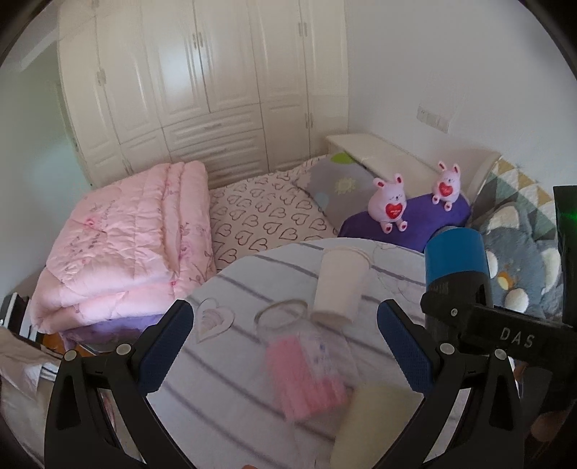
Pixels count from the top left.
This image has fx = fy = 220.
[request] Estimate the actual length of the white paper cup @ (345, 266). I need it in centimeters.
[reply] 9.9 centimeters
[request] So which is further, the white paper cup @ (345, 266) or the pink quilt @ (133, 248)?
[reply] the pink quilt
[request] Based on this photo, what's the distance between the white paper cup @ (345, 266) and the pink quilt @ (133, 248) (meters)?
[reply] 0.723 meters
